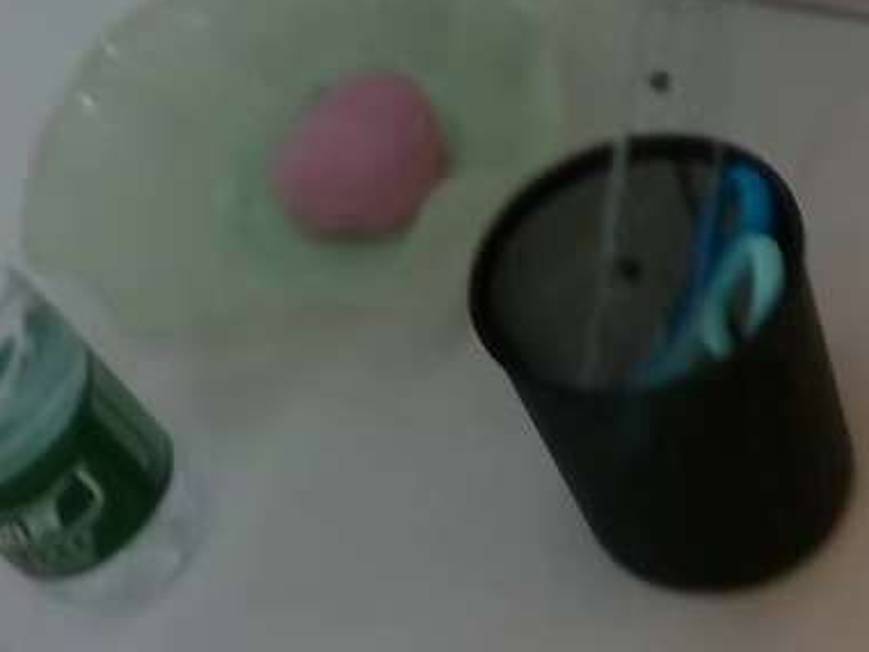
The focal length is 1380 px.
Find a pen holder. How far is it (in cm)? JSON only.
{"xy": [707, 479], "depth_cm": 33.7}
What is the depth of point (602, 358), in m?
0.366
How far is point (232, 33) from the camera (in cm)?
57.8
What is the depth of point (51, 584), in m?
0.425
